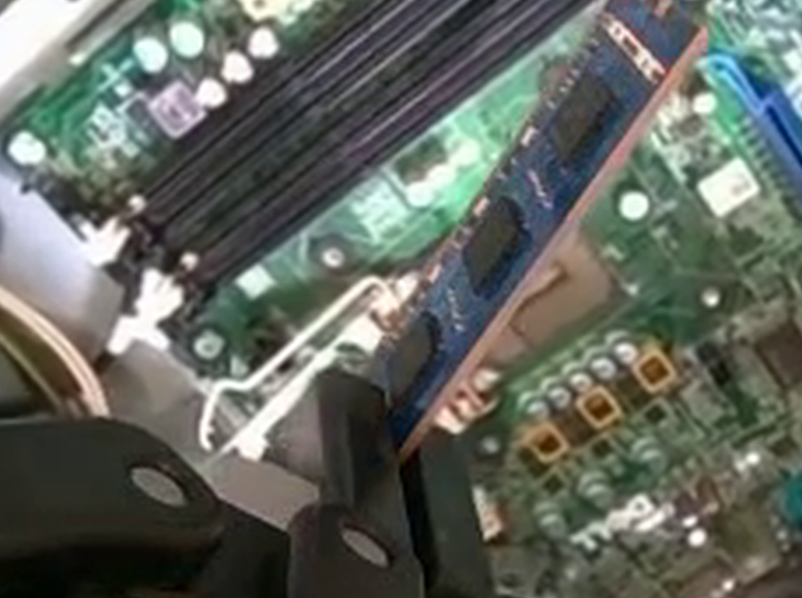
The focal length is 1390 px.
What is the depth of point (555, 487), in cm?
41.4
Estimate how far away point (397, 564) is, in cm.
12.1
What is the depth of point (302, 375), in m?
0.376
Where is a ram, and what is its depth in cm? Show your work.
Pixel: (544, 208)
Endpoints: (394, 424), (660, 9)
Size in pixels = √((660 - 394)² + (424 - 9)²) = 493 px
Physical size ≈ 5.1 cm
Depth = focal length · physical size / size in pixels = 1390 · 5.1 / 493 = 14.4 cm
